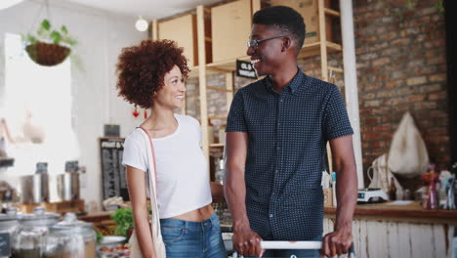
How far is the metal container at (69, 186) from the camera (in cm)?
661.3
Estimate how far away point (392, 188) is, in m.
4.88
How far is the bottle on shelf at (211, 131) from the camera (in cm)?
648.2
